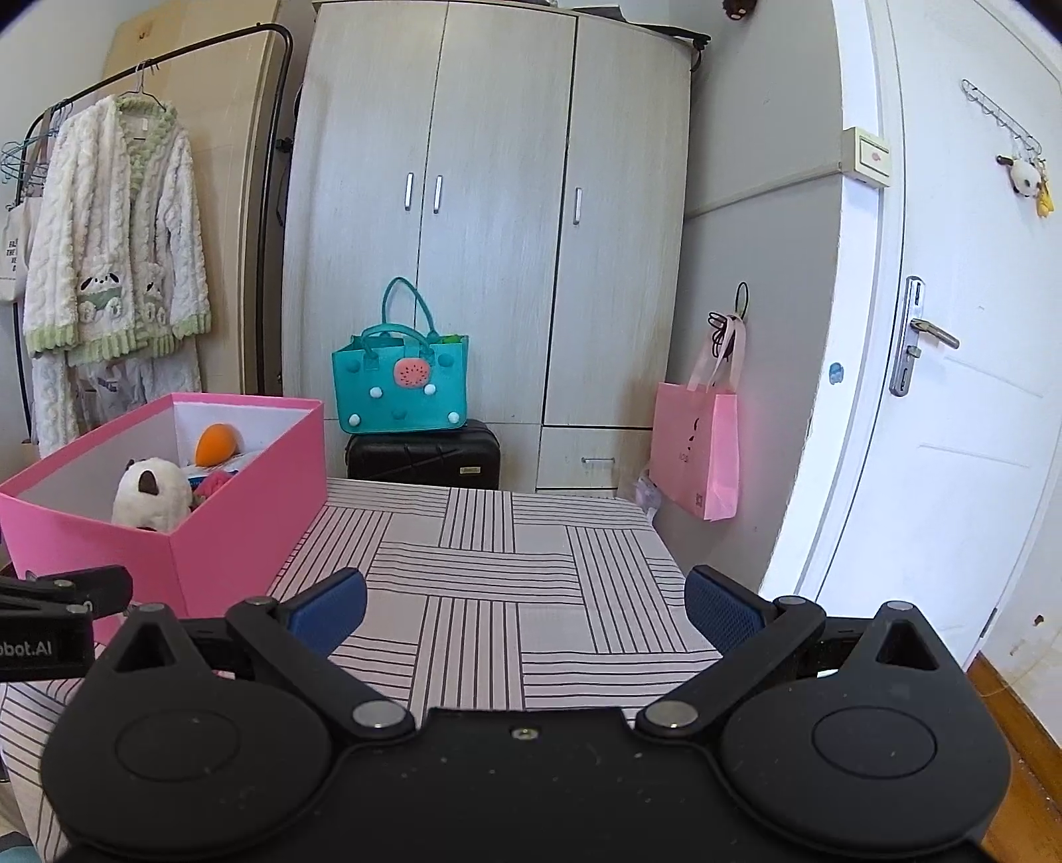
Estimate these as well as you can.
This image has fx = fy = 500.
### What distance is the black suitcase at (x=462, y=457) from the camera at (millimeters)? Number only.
1116

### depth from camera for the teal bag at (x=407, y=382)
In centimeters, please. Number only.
105.9

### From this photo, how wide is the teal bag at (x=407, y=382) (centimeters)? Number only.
30.4

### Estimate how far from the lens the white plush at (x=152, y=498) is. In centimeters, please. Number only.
30.2

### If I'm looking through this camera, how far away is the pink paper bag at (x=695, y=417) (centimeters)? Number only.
104.5

